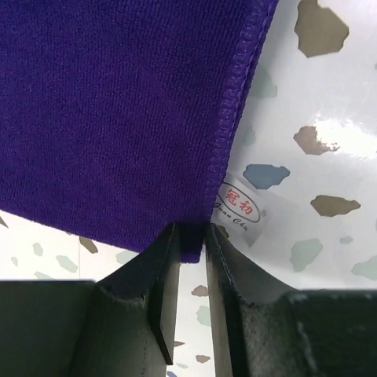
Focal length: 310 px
Input: How far should the hand move laterally to line up with the purple towel @ (95, 110) (millimetres)?
Output: 41 mm to the left
Input: How far back from the lens is the purple towel @ (95, 110) (millimetres)?
Output: Approximately 131 mm
